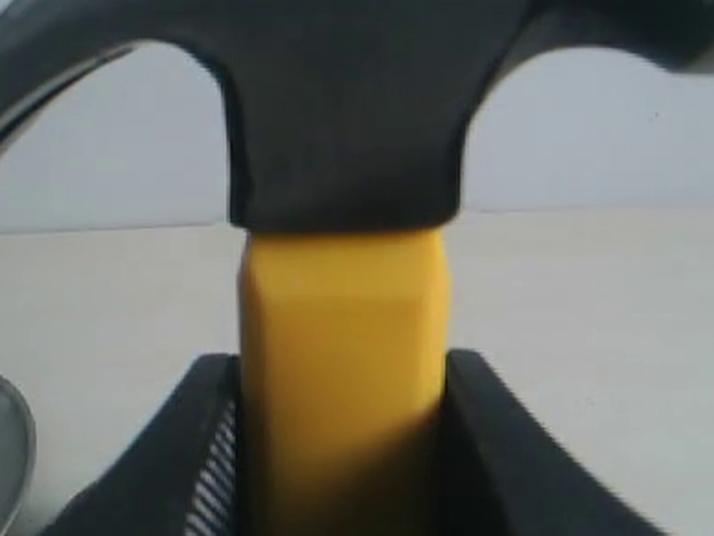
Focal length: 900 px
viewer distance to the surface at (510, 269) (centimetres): 66
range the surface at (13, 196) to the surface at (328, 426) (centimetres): 71
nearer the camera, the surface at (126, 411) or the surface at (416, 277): surface at (416, 277)
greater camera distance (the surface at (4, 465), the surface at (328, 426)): surface at (4, 465)
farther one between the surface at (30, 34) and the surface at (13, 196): surface at (13, 196)
